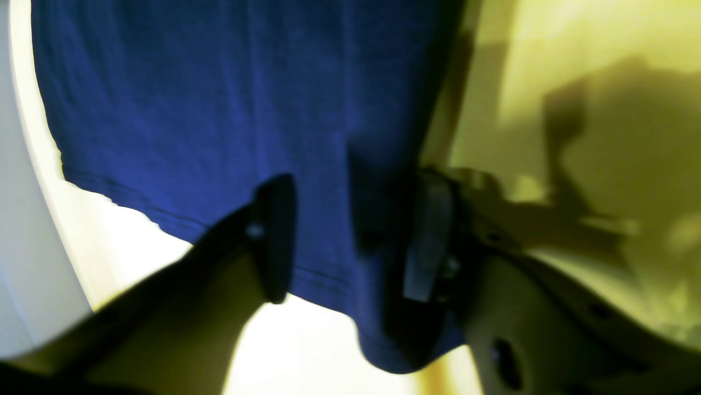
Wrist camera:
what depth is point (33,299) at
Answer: About 513 mm
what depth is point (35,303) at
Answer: About 518 mm
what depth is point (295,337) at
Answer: About 207 mm
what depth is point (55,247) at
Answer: About 483 mm
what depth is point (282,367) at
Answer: About 236 mm
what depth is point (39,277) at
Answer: About 503 mm
